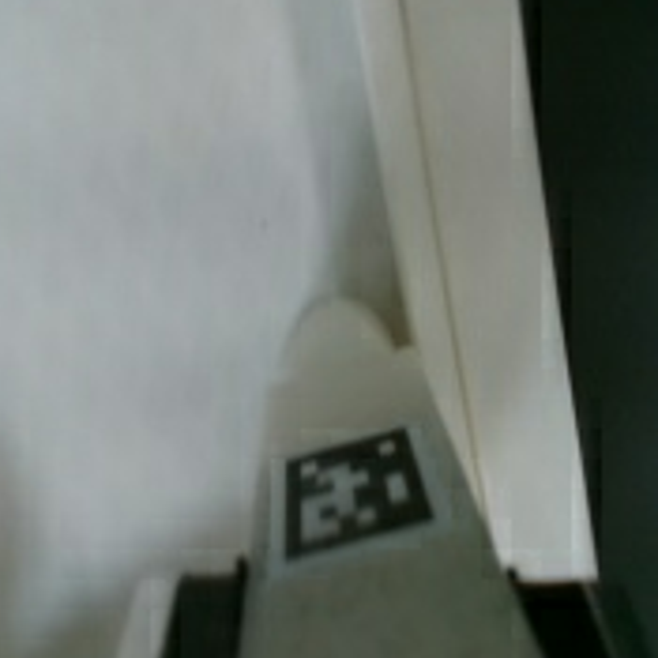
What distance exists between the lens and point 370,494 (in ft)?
0.263

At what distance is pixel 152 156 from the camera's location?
13.9 centimetres

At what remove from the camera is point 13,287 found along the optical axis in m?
0.143

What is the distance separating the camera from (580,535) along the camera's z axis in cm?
12.7

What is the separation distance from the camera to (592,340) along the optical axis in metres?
0.150

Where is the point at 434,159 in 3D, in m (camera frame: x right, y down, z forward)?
(0.021, -0.019, 0.115)

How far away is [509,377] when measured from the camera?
0.122 meters

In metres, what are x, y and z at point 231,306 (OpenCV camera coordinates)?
(-0.024, -0.003, 0.145)

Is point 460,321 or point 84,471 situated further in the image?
point 84,471

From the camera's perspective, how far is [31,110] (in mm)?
137

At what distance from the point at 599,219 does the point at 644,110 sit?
0.058ft

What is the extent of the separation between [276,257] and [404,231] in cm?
3.8

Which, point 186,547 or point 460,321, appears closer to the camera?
point 460,321

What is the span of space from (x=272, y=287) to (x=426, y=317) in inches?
1.65

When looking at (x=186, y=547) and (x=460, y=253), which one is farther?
(x=186, y=547)

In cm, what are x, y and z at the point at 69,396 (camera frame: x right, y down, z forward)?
(-6.3, 0.9, 14.7)

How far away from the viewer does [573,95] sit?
0.464 feet

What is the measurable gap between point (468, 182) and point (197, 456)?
7.7cm

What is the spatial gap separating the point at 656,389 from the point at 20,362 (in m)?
0.159

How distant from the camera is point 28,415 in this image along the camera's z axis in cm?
14.7
